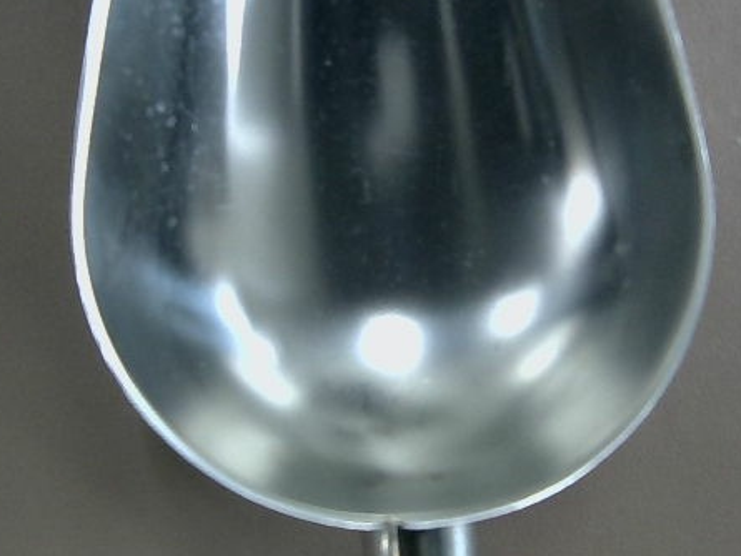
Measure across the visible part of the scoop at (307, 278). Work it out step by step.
Physical size ≈ 11.7 cm
Endpoints: (79, 278), (705, 278)
Size in the image = 705 − 79 = 626 px
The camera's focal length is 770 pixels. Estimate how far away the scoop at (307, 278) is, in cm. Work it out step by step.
Distance = focal length × physical size ÷ size in the image = 770 × 11.7 ÷ 626 = 14.4 cm
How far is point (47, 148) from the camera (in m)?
0.16
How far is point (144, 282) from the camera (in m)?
0.14
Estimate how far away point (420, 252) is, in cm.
14.9
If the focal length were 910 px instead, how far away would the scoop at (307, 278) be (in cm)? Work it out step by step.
Distance = focal length × physical size ÷ size in the image = 910 × 11.7 ÷ 626 = 17.0 cm
